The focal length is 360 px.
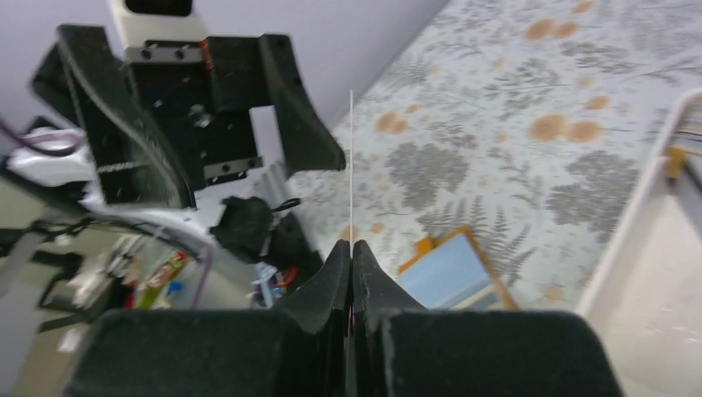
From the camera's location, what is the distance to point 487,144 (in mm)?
464

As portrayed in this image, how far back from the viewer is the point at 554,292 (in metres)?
0.331

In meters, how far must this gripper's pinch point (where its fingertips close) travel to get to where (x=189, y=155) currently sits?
0.145

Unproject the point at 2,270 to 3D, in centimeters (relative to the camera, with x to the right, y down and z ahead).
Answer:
(-67.4, 12.9, 67.8)

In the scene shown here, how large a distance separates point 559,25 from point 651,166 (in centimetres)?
30.6

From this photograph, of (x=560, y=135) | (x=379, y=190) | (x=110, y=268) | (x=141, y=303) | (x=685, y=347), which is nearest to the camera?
(x=685, y=347)

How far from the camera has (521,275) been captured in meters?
0.357

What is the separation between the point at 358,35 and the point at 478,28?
10.38 inches

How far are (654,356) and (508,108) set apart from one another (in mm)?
316

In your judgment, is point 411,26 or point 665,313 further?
point 411,26

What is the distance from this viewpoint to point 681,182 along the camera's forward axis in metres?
0.280

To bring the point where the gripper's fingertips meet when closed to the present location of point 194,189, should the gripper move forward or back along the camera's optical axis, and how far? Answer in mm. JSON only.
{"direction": "forward", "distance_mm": 86}

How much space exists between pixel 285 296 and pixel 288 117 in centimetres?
39.5

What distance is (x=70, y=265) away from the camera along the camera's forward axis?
48.56 inches

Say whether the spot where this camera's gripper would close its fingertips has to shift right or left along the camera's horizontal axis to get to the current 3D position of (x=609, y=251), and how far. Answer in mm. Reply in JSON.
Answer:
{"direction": "right", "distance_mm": 191}

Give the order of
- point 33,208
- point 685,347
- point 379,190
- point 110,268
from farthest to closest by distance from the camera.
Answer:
point 110,268 → point 33,208 → point 379,190 → point 685,347

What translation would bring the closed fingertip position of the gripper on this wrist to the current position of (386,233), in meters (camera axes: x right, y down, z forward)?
(0.045, 0.025, 0.355)

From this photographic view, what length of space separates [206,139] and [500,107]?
389 mm

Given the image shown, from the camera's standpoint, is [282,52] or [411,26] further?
[411,26]

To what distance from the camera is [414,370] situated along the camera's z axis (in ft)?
0.098

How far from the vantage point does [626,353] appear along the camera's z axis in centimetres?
27.4

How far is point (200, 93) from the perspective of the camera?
0.821ft

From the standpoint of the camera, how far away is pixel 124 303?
140.1 centimetres

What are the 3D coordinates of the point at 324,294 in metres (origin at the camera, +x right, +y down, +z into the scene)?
(-0.007, 0.022, 0.086)

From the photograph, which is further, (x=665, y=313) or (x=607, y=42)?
(x=607, y=42)

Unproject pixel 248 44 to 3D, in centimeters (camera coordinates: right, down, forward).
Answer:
(-7.6, -11.4, 25.7)

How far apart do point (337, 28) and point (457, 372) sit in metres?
0.799
